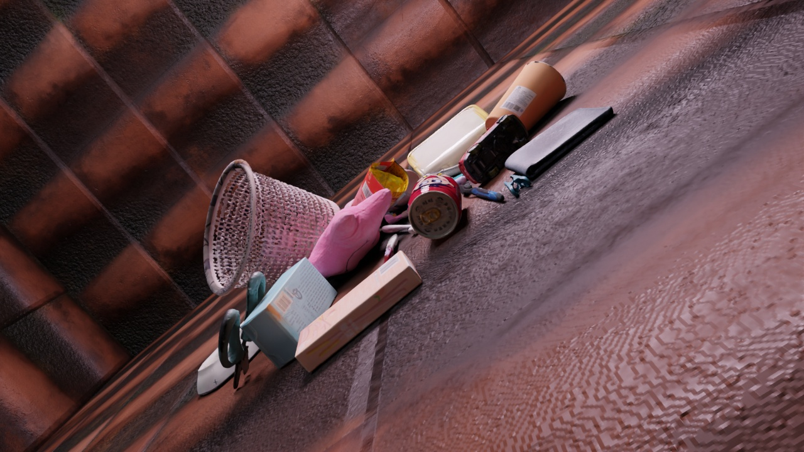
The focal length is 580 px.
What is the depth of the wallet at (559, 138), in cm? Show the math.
Endpoints: (515, 173), (600, 107)
Physical size ≈ 12.7 cm
Size in pixels = √((600 − 515)² + (173 − 107)²) = 108 px
Depth = focal length × physical size ÷ size in pixels = 580 × 12.7 ÷ 108 = 68.2 cm
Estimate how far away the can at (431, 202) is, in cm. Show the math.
Endpoints: (434, 174), (434, 240)
Physical size ≈ 8.3 cm
Size in pixels = 240 − 174 = 66 px
Depth = focal length × physical size ÷ size in pixels = 580 × 8.3 ÷ 66 = 72.9 cm
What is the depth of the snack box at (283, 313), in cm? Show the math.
Endpoints: (321, 274), (260, 349)
Physical size ≈ 13.2 cm
Size in pixels = √((321 − 260)² + (349 − 274)²) = 97 px
Depth = focal length × physical size ÷ size in pixels = 580 × 13.2 ÷ 97 = 78.9 cm
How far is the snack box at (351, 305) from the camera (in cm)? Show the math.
Endpoints: (296, 358), (413, 263)
Physical size ≈ 16.9 cm
Size in pixels = √((413 − 296)² + (358 − 263)²) = 151 px
Depth = focal length × physical size ÷ size in pixels = 580 × 16.9 ÷ 151 = 64.9 cm
